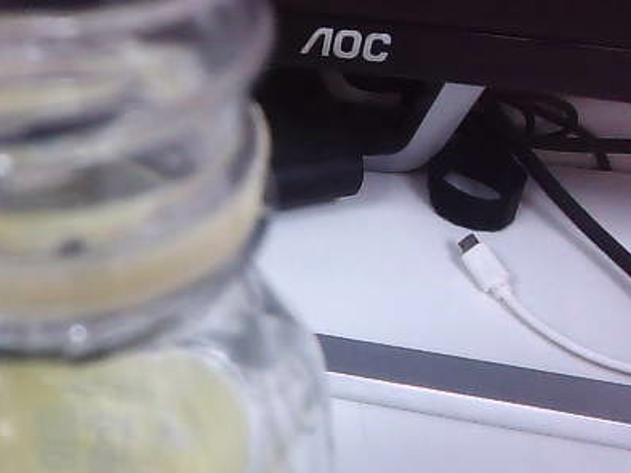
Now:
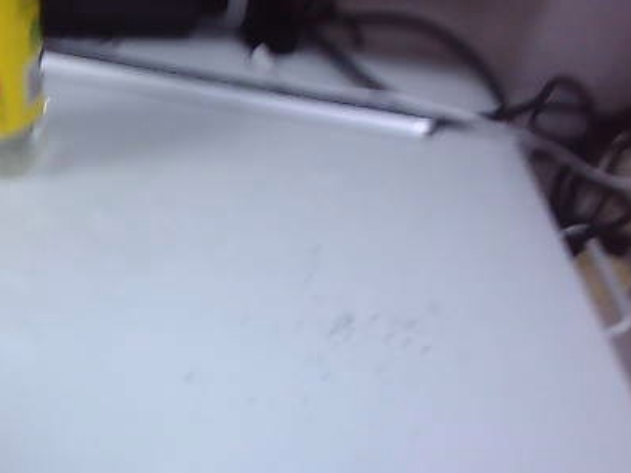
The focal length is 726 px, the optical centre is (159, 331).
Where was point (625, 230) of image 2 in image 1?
out of view
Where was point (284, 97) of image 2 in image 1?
[567, 397]
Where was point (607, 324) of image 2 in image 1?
out of view
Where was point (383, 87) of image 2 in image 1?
out of view
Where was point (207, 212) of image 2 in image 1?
out of view
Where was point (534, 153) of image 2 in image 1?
out of view
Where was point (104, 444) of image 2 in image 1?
out of view
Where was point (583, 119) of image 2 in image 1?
out of view
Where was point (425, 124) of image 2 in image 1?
out of view
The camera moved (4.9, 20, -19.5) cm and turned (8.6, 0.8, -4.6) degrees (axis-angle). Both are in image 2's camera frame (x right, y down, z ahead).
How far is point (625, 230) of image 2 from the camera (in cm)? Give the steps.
Match in image 1: out of view, so can't triangulate
Estimated depth ~ 43.1 cm
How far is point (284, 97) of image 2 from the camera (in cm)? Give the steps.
Match in image 1: (567, 397)
Lens distortion: small
Corrected for the turn = (567, 397) rotated by (-8.6, -0.8, 4.6) degrees = (554, 541)
Shift in y = 541 - 97 = 444 px
Pixels from centre = 541 - 331 = 210 px
Depth = (focal length * move down - pixels from centre * move ahead) / shift = (726 * 20 - 210 * (-19.5)) / 444 = (14520 - (-4095)) / 444 = 18615 / 444 = 41.9 cm
